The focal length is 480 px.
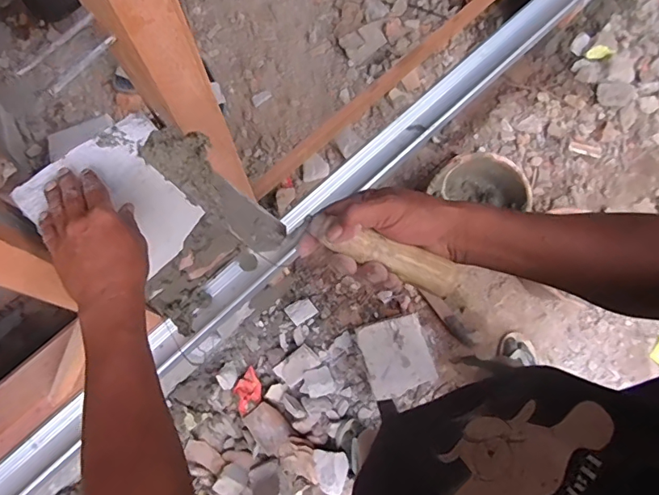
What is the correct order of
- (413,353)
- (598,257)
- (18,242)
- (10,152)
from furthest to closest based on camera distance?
(10,152) → (413,353) → (18,242) → (598,257)

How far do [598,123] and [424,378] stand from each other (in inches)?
37.64

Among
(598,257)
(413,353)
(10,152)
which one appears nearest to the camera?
(598,257)

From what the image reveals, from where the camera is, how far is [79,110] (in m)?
1.506

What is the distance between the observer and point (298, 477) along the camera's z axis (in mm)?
1253

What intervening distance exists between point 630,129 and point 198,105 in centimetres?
146.1

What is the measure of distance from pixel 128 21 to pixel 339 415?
1113 millimetres

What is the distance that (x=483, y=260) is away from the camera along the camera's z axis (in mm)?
438

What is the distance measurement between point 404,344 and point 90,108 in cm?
119.7

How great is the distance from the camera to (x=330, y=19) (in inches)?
62.99

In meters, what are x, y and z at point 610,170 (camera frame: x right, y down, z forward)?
(0.854, -0.234, 1.457)

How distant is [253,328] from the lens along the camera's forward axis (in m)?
1.338

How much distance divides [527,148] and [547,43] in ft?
1.210

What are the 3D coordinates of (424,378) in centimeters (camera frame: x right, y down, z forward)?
(24.6, 34.0, 124.5)

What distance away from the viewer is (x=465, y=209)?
0.416m

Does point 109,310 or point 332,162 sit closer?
point 109,310

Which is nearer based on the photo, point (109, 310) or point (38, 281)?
point (109, 310)

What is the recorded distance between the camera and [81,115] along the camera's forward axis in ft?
4.932

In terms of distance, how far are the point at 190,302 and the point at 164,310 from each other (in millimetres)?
47

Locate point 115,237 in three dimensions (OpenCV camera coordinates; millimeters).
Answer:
(-203, -10, 455)

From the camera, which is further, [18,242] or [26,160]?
[26,160]

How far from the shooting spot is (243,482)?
1228mm

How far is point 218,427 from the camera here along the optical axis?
1.278m
